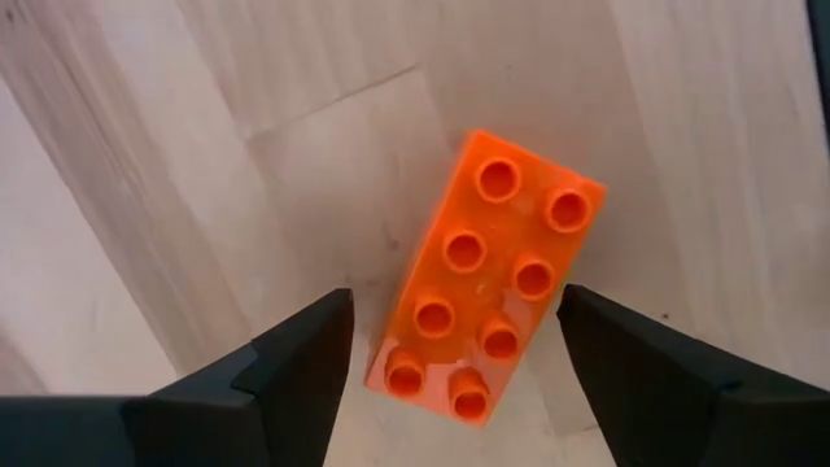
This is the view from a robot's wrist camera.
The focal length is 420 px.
Input: How long would a straight line from the tabletop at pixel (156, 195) to the lone orange block at pixel (485, 279) be?
A: 36 centimetres
B: 9 centimetres
C: 18 centimetres
D: 4 centimetres
Output: B
Input: gripper aperture needed for the lone orange block?
A: 5 centimetres
B: 8 centimetres
C: 2 centimetres
D: 3 centimetres
Output: D
Input: How long is the lone orange block, measured along its longest visible side?
A: 6 centimetres
B: 4 centimetres
Output: A
